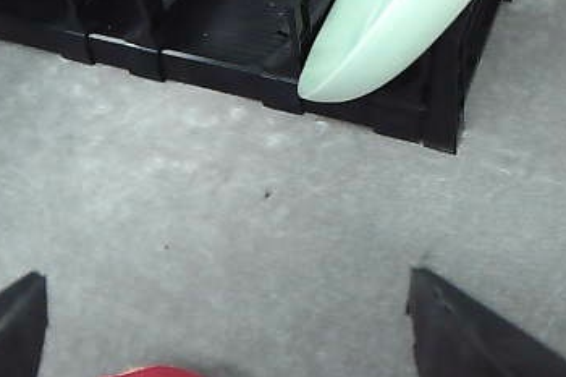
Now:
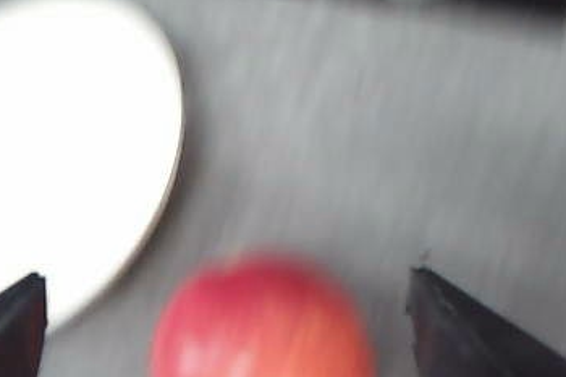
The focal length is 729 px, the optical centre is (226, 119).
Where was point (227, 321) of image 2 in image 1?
out of view
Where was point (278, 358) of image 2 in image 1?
out of view
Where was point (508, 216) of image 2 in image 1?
[400, 328]
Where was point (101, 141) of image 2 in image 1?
[8, 234]
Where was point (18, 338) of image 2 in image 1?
on the gripper
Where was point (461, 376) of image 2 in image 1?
on the gripper
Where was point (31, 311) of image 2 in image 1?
on the gripper
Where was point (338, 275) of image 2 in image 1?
out of view
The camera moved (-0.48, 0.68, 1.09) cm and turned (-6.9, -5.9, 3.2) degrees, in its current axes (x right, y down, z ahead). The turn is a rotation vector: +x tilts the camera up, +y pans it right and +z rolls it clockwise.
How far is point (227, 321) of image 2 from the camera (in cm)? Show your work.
Same point in image 1: out of view, so can't triangulate
Depth ≈ 23.8 cm
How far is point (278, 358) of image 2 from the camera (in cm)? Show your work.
Same point in image 1: out of view, so can't triangulate
Depth ≈ 22.9 cm
